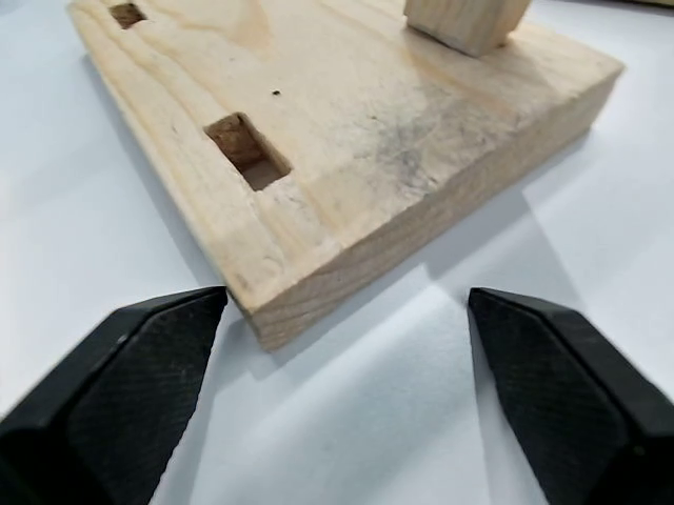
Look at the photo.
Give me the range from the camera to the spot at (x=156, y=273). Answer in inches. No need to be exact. That's 4 in.
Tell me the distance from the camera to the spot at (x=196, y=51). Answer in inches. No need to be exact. Depth: 5 in.
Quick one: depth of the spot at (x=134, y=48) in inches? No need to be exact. Roughly 5 in.
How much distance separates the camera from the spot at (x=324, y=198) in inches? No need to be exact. Estimated at 3 in.
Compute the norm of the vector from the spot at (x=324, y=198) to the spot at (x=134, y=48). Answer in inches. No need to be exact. Estimated: 5 in.
